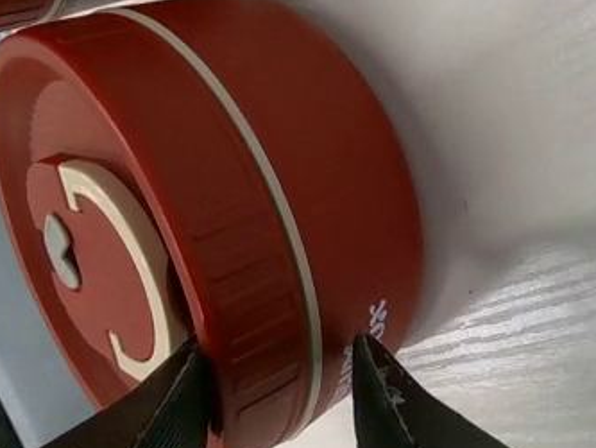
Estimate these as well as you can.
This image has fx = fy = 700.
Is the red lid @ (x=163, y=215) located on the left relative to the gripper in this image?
yes

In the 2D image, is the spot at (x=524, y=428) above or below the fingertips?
below

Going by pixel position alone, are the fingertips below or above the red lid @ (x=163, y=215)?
below

